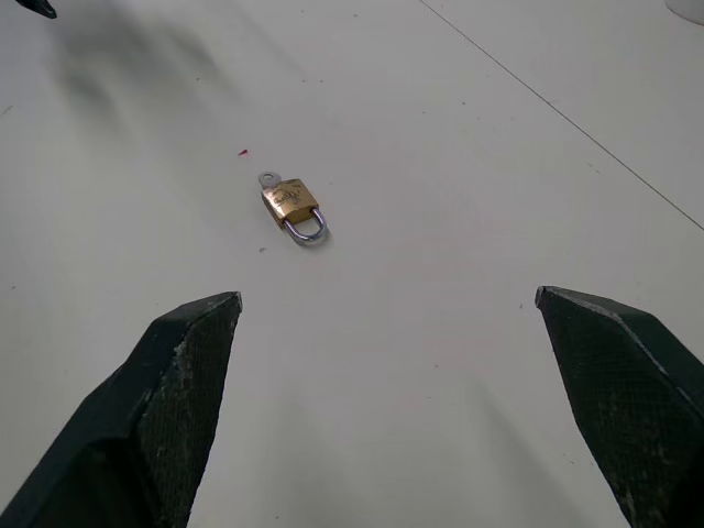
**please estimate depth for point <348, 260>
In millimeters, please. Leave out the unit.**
217

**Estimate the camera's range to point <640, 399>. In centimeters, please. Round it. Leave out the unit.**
7

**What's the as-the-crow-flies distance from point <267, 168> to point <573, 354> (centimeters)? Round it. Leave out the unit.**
20

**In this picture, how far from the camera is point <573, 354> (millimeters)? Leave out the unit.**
87

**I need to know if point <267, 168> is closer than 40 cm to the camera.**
yes

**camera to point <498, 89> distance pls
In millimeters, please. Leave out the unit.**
314

